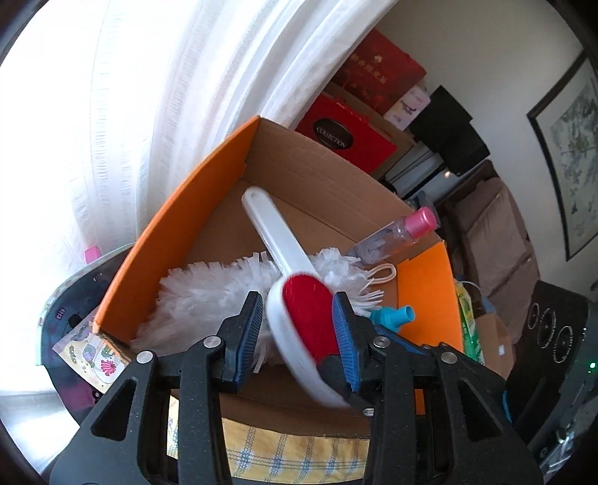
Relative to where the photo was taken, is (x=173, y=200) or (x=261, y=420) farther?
(x=173, y=200)

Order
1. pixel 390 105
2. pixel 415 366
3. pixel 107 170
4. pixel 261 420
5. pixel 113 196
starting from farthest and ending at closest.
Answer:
1. pixel 390 105
2. pixel 113 196
3. pixel 107 170
4. pixel 261 420
5. pixel 415 366

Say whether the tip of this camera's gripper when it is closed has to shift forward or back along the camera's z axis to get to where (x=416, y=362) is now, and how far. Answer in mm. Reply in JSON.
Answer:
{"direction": "back", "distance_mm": 63}

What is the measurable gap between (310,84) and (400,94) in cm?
47.5

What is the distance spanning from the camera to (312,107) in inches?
19.96

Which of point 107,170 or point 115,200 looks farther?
point 115,200

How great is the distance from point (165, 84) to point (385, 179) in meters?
1.12

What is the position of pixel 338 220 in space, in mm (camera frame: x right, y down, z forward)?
(56, -27, 307)

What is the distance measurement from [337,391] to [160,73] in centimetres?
28.6

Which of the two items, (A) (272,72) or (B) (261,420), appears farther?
(A) (272,72)

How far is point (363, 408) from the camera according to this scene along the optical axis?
0.08m

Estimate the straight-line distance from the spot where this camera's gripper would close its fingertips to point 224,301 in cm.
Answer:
4.6

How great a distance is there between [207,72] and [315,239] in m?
0.23

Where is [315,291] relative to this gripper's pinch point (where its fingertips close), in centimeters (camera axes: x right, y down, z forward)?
(1.2, -0.1, 1.9)

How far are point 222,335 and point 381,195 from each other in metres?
0.25

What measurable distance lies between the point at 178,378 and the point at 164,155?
30.2cm

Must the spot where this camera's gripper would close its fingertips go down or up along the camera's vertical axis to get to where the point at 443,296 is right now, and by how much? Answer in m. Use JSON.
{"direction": "down", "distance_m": 0.036}

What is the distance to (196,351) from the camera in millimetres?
69

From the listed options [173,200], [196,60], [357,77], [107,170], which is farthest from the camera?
[357,77]

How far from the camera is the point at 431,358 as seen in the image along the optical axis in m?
0.07

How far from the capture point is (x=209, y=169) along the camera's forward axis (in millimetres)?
156

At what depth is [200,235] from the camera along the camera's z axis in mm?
213

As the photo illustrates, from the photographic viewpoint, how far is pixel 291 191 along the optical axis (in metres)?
0.29

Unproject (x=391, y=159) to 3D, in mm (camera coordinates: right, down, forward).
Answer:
(312, -267, 687)

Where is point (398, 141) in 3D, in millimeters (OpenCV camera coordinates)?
(321, -311, 631)

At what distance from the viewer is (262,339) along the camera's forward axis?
13.7 centimetres

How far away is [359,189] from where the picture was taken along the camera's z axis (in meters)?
0.27
